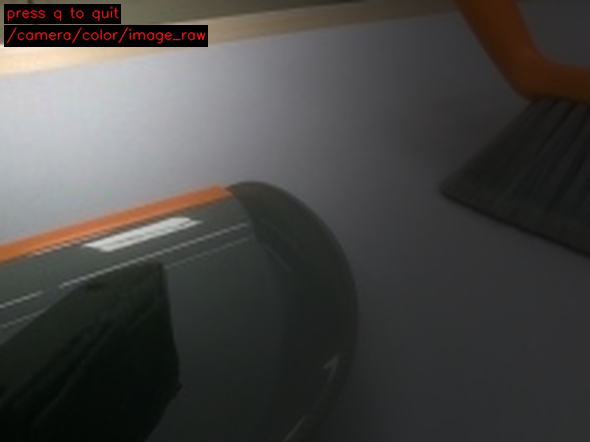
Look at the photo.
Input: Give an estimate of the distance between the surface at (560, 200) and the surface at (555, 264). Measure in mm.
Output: 31 millimetres
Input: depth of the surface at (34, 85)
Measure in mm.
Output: 348 millimetres
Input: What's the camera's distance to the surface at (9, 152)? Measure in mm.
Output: 291 millimetres
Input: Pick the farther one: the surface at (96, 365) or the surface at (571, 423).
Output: The surface at (571, 423)
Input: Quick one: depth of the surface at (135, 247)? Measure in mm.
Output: 234 millimetres
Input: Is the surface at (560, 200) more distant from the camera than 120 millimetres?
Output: Yep
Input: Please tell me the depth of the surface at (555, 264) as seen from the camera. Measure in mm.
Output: 239 millimetres
